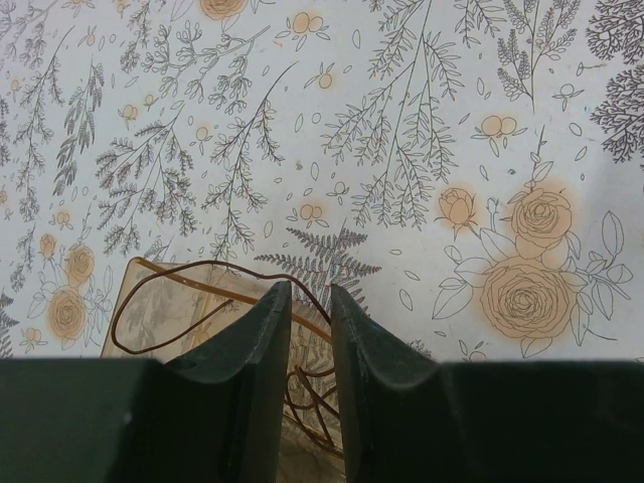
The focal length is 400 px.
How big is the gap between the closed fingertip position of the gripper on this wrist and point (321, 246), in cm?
8.4

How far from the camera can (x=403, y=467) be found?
44 millimetres

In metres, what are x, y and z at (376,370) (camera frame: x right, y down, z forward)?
(0.011, 0.022, 0.069)

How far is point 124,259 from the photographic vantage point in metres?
0.28

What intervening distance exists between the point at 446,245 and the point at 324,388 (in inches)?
4.16

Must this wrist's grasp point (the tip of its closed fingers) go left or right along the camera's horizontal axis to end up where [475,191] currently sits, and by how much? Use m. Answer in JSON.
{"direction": "right", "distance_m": 0.085}

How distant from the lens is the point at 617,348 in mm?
179

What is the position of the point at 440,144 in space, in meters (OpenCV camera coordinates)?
(0.067, -0.054, 0.210)

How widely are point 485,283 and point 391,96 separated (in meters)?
0.11

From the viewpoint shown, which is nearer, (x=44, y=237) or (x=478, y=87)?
(x=478, y=87)

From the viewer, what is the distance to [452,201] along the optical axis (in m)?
0.21

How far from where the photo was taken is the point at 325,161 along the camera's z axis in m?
0.23

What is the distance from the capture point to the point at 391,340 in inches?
3.56

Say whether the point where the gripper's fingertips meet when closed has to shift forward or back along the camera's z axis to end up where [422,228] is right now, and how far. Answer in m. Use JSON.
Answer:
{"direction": "forward", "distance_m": 0.062}

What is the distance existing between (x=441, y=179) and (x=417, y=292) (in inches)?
2.41

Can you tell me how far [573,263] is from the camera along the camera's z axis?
0.19 m

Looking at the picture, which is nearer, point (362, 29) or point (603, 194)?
point (603, 194)

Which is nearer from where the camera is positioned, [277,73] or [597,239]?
[597,239]

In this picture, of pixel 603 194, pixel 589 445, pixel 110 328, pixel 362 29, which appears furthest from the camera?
pixel 110 328

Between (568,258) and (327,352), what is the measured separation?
0.13m

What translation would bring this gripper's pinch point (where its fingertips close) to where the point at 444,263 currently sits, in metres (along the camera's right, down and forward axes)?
(0.070, -0.009, 0.057)

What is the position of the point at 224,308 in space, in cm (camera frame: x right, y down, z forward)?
(-5.6, 4.0, 25.0)

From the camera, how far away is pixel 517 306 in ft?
0.64

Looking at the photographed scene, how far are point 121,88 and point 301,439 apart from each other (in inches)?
10.78

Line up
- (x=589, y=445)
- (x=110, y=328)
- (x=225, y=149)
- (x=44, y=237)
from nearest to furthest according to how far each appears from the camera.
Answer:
(x=589, y=445) < (x=225, y=149) < (x=110, y=328) < (x=44, y=237)

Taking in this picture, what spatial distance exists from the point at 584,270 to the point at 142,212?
269mm

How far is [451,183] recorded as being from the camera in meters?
0.21
